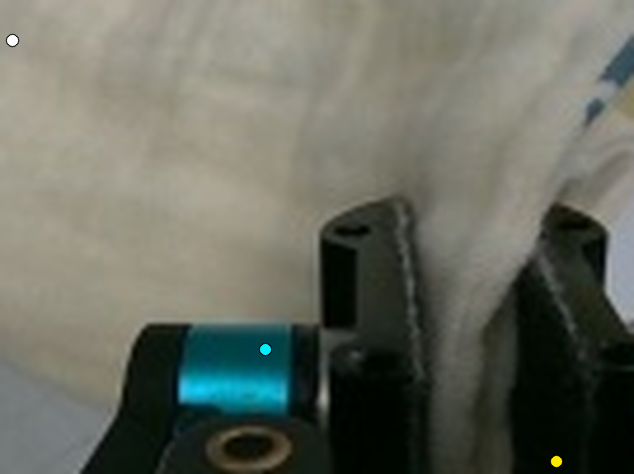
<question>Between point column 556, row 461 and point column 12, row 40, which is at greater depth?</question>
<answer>point column 12, row 40</answer>
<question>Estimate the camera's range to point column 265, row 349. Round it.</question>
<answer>The depth is 8 cm.</answer>
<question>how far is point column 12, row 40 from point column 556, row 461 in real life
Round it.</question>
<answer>Roughly 10 cm.</answer>
